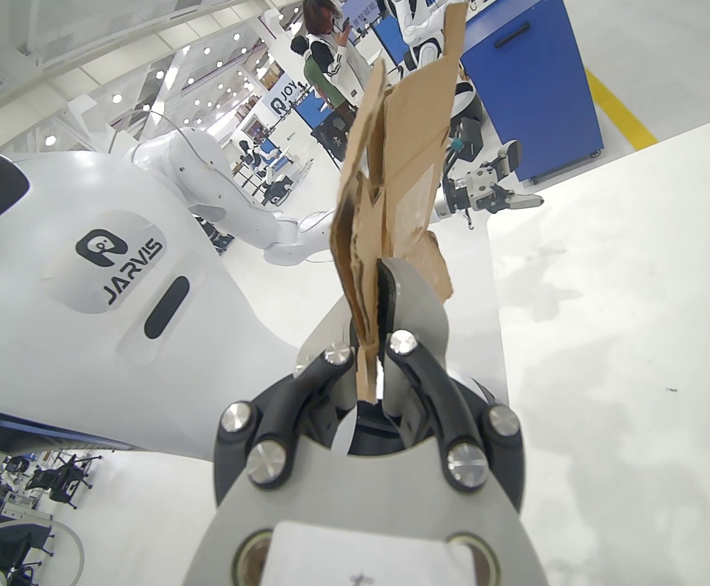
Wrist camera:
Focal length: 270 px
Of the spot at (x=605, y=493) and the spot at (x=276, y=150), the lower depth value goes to the spot at (x=605, y=493).
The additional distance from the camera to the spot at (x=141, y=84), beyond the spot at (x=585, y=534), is 384 centimetres.
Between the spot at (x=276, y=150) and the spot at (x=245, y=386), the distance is 553 centimetres.
